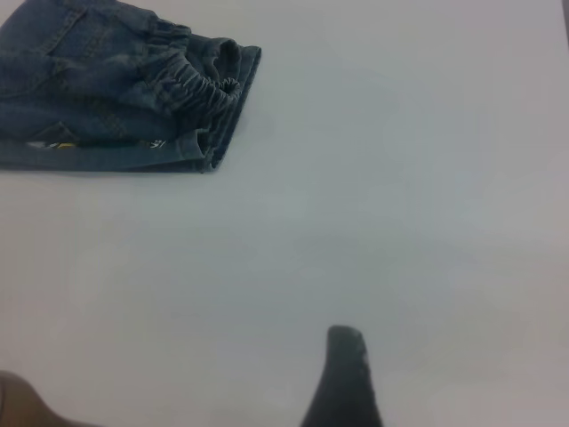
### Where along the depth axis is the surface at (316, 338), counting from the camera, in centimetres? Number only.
43

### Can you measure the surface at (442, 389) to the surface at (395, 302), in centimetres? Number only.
8

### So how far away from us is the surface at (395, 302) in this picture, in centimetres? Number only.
44

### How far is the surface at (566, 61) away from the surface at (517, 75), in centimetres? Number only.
6

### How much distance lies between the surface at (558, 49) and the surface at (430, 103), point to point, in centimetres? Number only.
16

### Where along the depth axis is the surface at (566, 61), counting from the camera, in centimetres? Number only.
58

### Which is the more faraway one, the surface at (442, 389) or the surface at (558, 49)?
surface at (558, 49)

